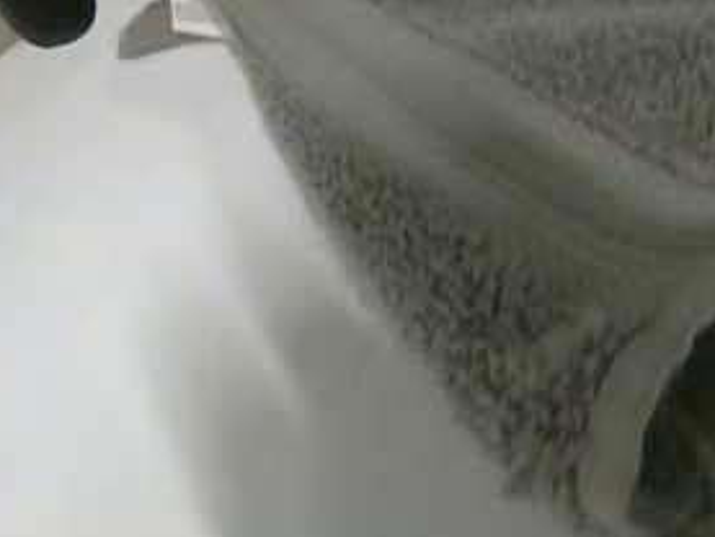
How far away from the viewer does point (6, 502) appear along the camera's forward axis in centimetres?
23.9

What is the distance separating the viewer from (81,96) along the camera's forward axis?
0.44 meters

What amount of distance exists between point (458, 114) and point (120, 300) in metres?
0.10

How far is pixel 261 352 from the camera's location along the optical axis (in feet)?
0.74

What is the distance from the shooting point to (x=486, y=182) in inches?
8.80

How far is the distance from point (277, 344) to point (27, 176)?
21.5 cm

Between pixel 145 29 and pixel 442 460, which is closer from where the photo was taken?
pixel 442 460

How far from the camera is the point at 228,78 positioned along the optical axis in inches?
13.90

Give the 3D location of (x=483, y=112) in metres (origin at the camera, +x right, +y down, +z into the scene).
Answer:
(0.031, -0.038, 0.242)

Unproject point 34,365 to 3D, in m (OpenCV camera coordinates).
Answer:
(-0.086, 0.025, 0.279)

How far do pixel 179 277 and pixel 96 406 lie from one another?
0.04 metres

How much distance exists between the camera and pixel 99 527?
214 mm

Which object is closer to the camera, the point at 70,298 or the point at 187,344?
the point at 187,344

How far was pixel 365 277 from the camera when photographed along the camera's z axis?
224 millimetres

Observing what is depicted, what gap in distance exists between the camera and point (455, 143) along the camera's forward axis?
240 millimetres

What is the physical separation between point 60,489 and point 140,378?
0.099 ft

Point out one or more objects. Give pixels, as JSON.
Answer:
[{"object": "towel", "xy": [594, 40]}]
